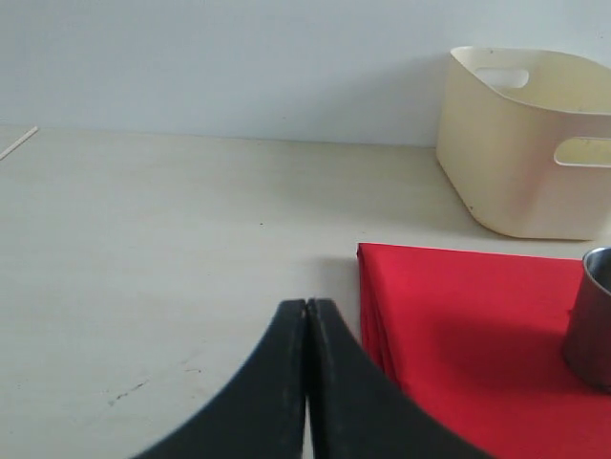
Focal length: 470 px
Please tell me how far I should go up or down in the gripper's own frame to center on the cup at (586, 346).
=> Down 4.6 in.
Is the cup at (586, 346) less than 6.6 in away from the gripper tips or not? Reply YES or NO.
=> NO.
